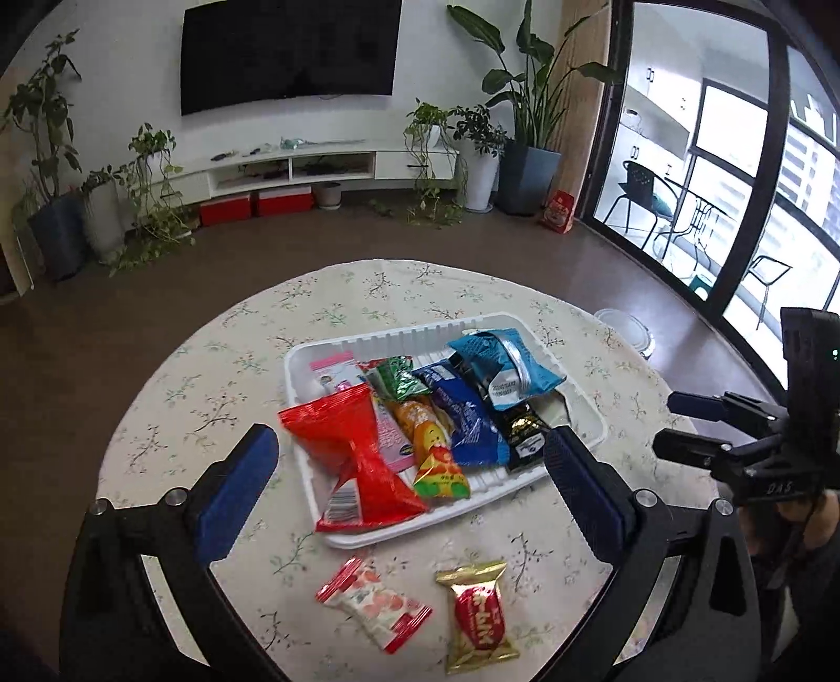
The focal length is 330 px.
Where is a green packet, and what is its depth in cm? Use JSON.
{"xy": [392, 377], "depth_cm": 29.9}
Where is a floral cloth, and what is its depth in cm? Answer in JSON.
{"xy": [220, 384], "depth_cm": 30.1}
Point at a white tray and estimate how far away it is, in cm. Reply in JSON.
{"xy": [424, 342], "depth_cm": 35.9}
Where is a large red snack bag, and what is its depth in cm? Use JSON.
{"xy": [368, 496], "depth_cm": 18.4}
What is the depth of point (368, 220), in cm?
183.1
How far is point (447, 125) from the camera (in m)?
1.807
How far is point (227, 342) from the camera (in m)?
0.348
